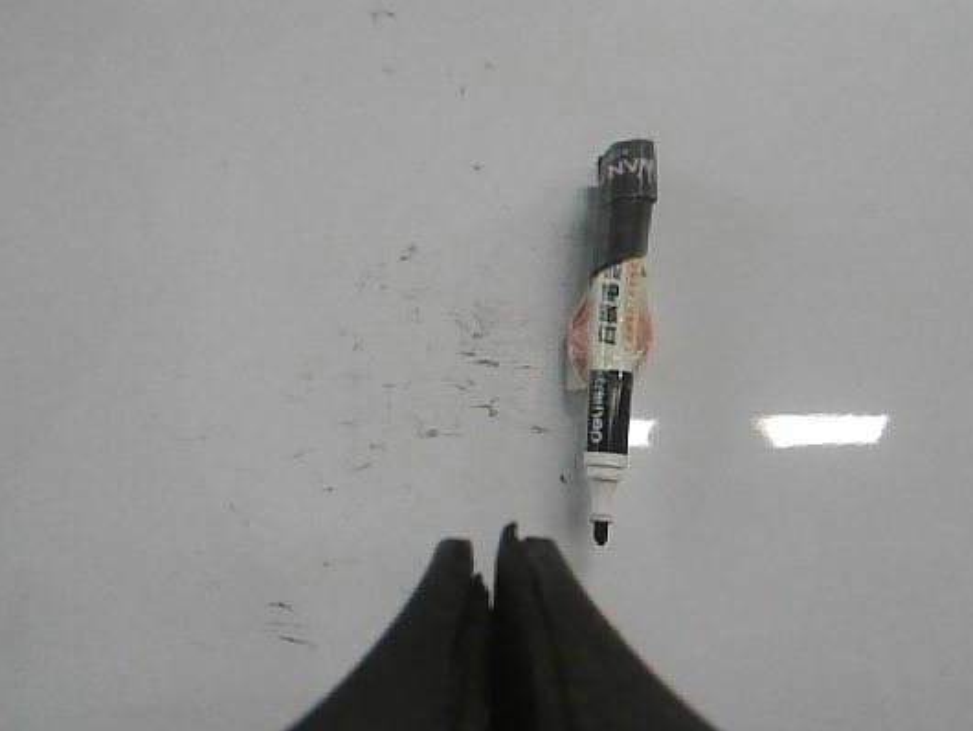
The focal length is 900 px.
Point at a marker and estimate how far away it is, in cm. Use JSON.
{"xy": [615, 314], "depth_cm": 31.0}
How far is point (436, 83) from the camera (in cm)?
34.8
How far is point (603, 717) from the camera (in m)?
0.07
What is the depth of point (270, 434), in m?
0.33
